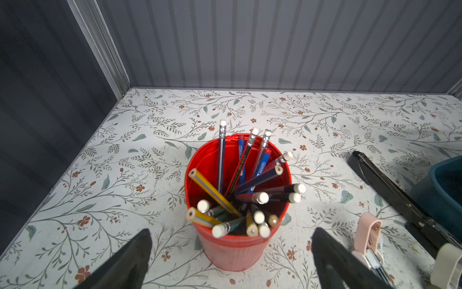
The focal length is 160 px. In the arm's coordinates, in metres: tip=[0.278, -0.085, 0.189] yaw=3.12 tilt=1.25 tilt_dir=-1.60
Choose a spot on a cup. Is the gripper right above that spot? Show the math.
Cup: pixel (232, 250)
Going straight down, the gripper lands at: (227, 283)
Offset right in the picture ≈ 0.003 m
Offset up in the picture ≈ 0.007 m
Picture right, in the arm's axes = (cos(yaw), sin(yaw)) = (cos(3.12), sin(3.12)) = (-1.000, 0.022)
Picture up, in the arm's axes = (-sin(yaw), cos(yaw)) = (-0.022, -1.000)
Move = offset right × picture right + offset up × picture up = 0.003 × (-1.000, 0.022) + 0.007 × (-0.022, -1.000) = (-0.003, -0.007) m
Goal = tip + move = (0.278, -0.085) + (-0.003, -0.007) = (0.275, -0.092) m
Distance to move = √((-0.003)² + (-0.007)²) = 0.008 m
Lined up (within 0.02 m)? 0.008 < 0.02, so yes
